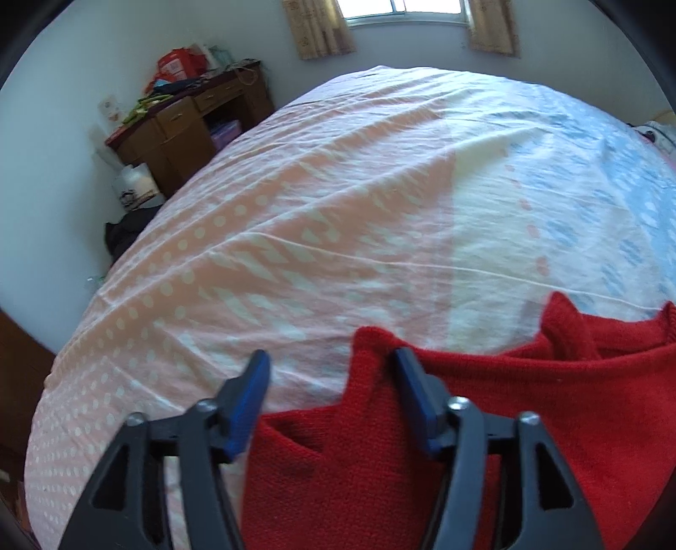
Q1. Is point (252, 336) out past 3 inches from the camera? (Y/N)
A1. Y

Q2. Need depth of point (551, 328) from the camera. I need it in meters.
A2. Depth: 0.089 meters.

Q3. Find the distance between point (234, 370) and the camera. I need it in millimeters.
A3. Approximately 129 millimeters.

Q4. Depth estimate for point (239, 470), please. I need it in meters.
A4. About 0.093 meters.

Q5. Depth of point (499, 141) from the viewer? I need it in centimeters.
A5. It's roughly 22.7 centimeters from the lens.

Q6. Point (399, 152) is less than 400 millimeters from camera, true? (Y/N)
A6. Y

